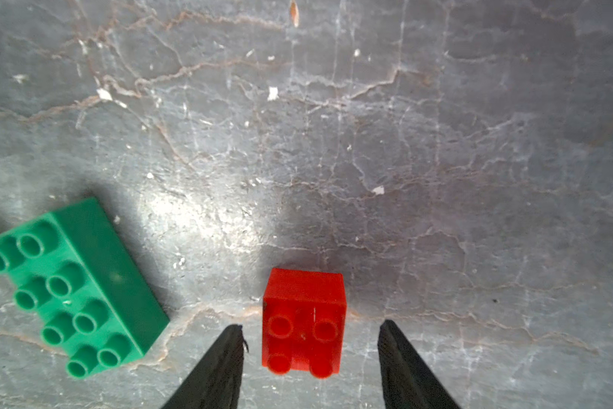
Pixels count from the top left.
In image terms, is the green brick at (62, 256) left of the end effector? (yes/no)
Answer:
Yes
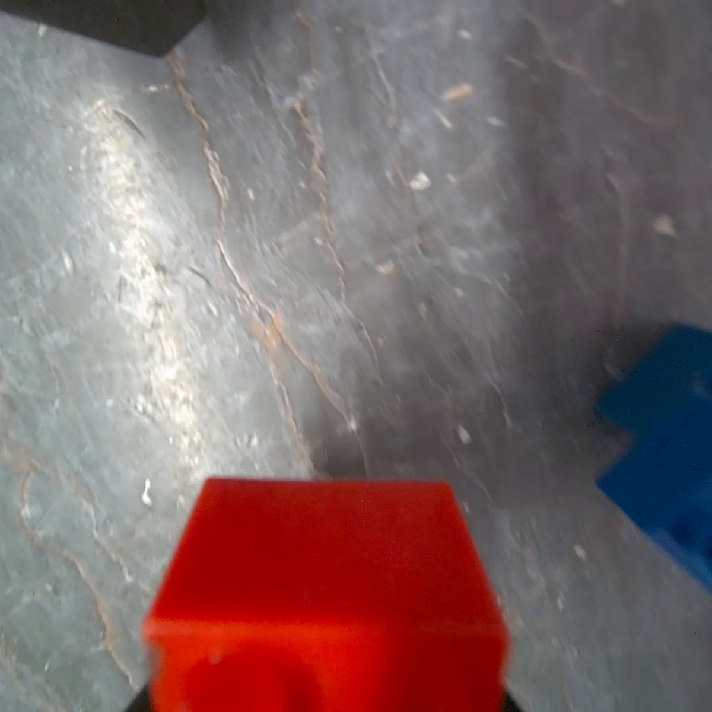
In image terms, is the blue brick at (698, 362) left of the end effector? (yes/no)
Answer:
No
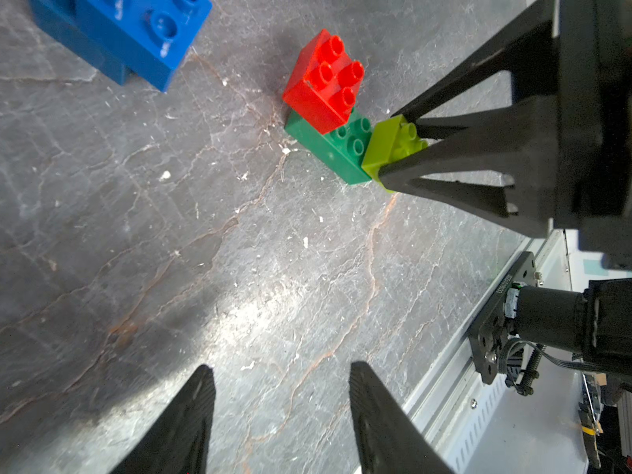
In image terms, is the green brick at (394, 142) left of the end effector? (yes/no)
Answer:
No
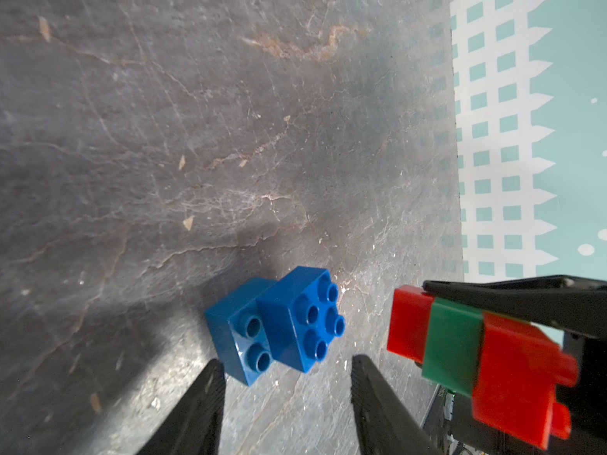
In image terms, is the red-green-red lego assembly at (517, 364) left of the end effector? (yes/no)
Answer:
No
